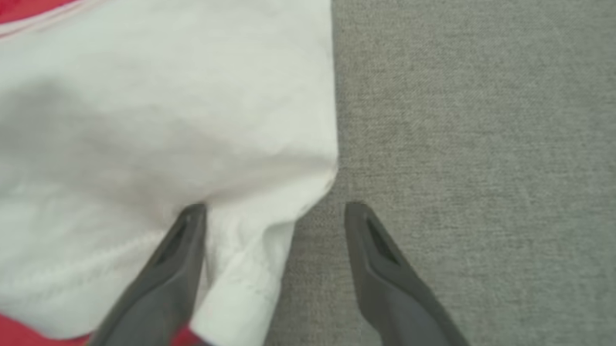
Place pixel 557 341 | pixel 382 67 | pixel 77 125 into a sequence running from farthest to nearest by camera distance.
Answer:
pixel 382 67 → pixel 557 341 → pixel 77 125

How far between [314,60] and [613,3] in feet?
0.558

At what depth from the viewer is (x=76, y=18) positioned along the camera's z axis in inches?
3.21

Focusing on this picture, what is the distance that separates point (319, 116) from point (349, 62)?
7.2 cm

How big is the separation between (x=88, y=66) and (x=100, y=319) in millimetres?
58

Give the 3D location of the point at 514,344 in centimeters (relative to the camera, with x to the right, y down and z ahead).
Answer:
(5.5, 4.6, 10.5)

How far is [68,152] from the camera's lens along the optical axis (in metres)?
0.078

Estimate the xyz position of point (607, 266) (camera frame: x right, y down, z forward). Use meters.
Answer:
(0.086, 0.027, 0.116)

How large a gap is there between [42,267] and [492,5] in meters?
0.197

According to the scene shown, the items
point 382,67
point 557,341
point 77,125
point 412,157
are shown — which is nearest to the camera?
point 77,125

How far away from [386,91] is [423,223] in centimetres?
5.3

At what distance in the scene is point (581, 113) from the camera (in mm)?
144

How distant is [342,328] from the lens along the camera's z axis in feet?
0.345

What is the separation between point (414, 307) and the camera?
0.074 m

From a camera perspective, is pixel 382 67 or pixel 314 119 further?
pixel 382 67

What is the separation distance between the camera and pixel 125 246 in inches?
3.65

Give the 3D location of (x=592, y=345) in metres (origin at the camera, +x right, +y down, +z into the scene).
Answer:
(0.075, 0.046, 0.106)

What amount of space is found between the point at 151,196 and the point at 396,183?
7.7 centimetres

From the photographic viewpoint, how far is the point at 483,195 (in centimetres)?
12.6

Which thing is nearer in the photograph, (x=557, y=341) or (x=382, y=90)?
(x=557, y=341)

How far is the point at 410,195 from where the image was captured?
0.410ft

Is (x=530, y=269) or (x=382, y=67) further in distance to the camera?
(x=382, y=67)

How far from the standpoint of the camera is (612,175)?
132 mm
